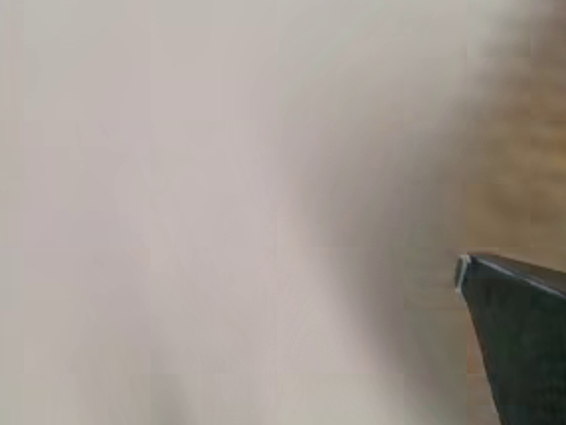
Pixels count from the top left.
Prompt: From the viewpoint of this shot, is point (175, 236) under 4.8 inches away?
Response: No

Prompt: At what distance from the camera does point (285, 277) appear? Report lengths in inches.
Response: 8.4

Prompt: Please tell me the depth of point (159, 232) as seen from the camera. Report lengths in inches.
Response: 8.5

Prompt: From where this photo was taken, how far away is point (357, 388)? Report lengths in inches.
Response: 7.6

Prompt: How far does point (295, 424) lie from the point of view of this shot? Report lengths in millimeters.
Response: 183

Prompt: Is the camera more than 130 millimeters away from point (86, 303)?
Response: Yes

